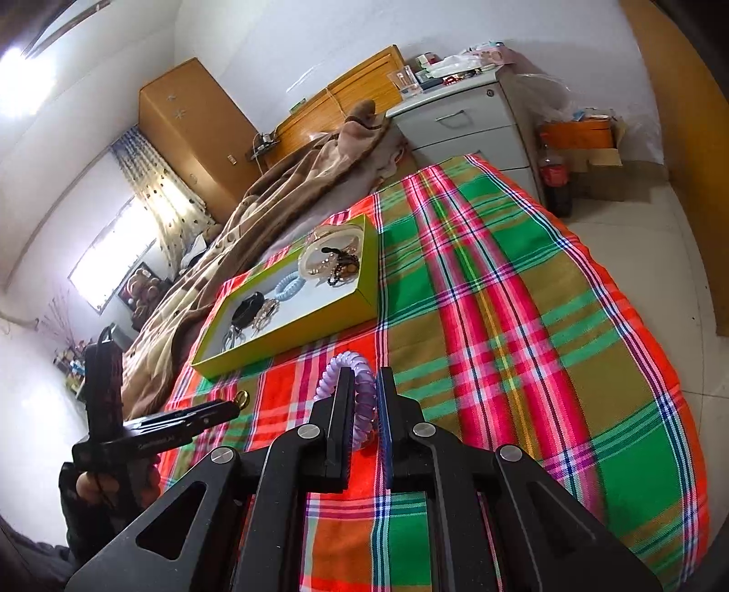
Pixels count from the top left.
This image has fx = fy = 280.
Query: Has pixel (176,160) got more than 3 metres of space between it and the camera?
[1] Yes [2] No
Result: [2]
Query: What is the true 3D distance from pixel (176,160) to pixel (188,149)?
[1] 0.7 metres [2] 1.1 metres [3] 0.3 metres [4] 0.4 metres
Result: [4]
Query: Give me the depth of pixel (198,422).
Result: 0.2 metres
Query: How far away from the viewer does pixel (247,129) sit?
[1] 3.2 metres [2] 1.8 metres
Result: [2]
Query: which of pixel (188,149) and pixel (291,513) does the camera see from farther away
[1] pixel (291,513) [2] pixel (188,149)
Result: [2]
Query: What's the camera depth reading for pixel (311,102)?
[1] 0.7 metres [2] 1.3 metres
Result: [2]
